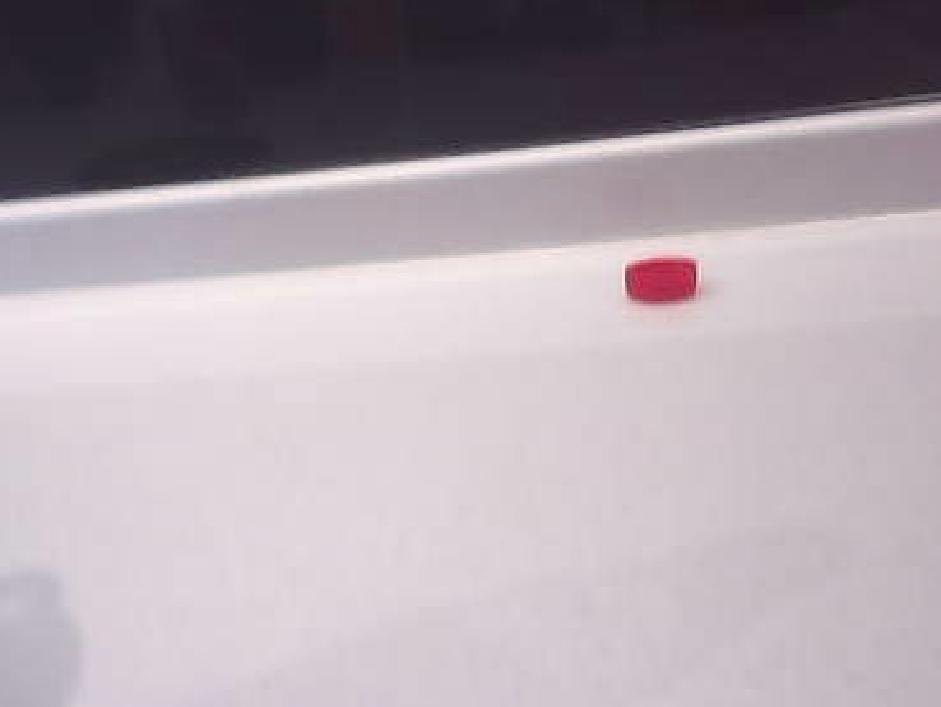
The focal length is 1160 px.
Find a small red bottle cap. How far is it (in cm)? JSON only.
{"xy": [661, 279], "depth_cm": 54.5}
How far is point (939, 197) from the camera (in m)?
0.614
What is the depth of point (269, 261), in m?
0.647
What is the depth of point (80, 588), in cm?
36.6
